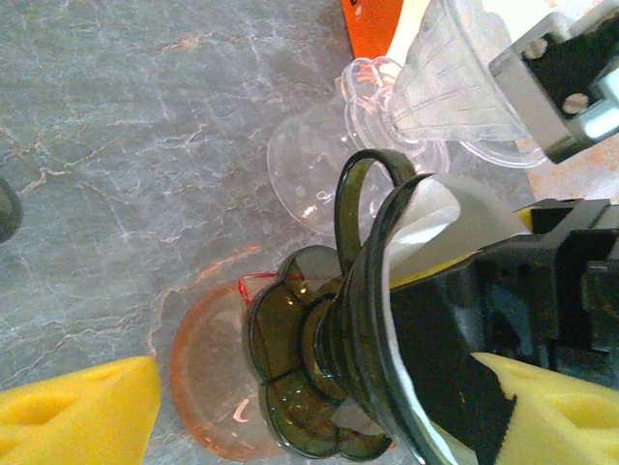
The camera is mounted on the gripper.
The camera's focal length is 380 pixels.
what depth is the orange saucer at 208,387 at
No need to be exact. Answer in a sentence.
The range from the camera to the orange saucer at 208,387 is 22 centimetres.
Measure the straight-line distance from the spot at 141,339 to the table at 116,116. No need to be exact. Answer in a sentence.
As the crow flies, the spot at 141,339 to the table at 116,116 is 14 centimetres.
Hey, which is nearer the camera, the spot at 117,184 or the spot at 308,183? Answer in a sentence.
Between the spot at 308,183 and the spot at 117,184, the nearer to the camera turns out to be the spot at 117,184.
What's the distance to the table at 116,116 from the camera position? No need to be exact. Answer in a sentence.
The table at 116,116 is at a depth of 24 centimetres.
Please tell me the depth of the spot at 52,48 as seen from the camera. No need to be exact. Answer in a sentence.
The camera is separated from the spot at 52,48 by 23 centimetres.
Roughly how far is the orange saucer at 208,387 from the spot at 52,48 in the actual scene? No need to be exact. Answer in a sentence.
The straight-line distance between the orange saucer at 208,387 and the spot at 52,48 is 23 centimetres.
